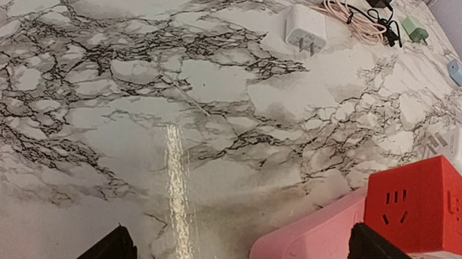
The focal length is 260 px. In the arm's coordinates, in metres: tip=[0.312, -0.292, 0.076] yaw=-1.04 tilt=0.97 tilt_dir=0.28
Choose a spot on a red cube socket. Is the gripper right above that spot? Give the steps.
Red cube socket: pixel (415, 201)
Spot straight below the gripper: (205, 240)
Gap right in the picture ≈ 0.107 m
Gap up in the picture ≈ 0.011 m
Picture right, in the arm's axes = (cos(yaw), sin(yaw)) = (cos(-1.04), sin(-1.04)) = (0.506, -0.862)
Picture up, in the arm's axes = (-sin(yaw), cos(yaw)) = (0.862, 0.506)
Move = gap right × picture right + gap up × picture up = 0.107 × (0.506, -0.862) + 0.011 × (0.862, 0.506) = (0.064, -0.087) m
Target = tip + move = (0.312, -0.292) + (0.064, -0.087) = (0.376, -0.379) m
Length of the move = √(0.064² + (-0.087)²) = 0.108 m
Lined up (within 0.02 m)? 0.108 ≥ 0.02, so no
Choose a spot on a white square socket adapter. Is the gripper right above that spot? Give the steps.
White square socket adapter: pixel (306, 23)
Spot straight below the gripper: (205, 240)
Gap right in the picture ≈ 0.087 m
Gap up in the picture ≈ 0.194 m
Picture right, in the arm's axes = (cos(yaw), sin(yaw)) = (cos(-1.04), sin(-1.04)) = (0.506, -0.862)
Picture up, in the arm's axes = (-sin(yaw), cos(yaw)) = (0.862, 0.506)
Move = gap right × picture right + gap up × picture up = 0.087 × (0.506, -0.862) + 0.194 × (0.862, 0.506) = (0.211, 0.023) m
Target = tip + move = (0.312, -0.292) + (0.211, 0.023) = (0.523, -0.269) m
Length of the move = √(0.211² + 0.023²) = 0.212 m
Lined up (within 0.02 m)? 0.212 ≥ 0.02, so no
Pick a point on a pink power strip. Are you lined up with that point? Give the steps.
Pink power strip: pixel (304, 254)
Spot straight below the gripper: (205, 240)
Gap right in the picture ≈ 0.043 m
Gap up in the picture ≈ -0.009 m
Picture right, in the arm's axes = (cos(yaw), sin(yaw)) = (cos(-1.04), sin(-1.04)) = (0.506, -0.862)
Picture up, in the arm's axes = (-sin(yaw), cos(yaw)) = (0.862, 0.506)
Move = gap right × picture right + gap up × picture up = 0.043 × (0.506, -0.862) + (-0.009) × (0.862, 0.506) = (0.014, -0.042) m
Target = tip + move = (0.312, -0.292) + (0.014, -0.042) = (0.326, -0.334) m
Length of the move = √(0.014² + (-0.042)²) = 0.044 m
Lined up (within 0.02 m)? 0.044 ≥ 0.02, so no
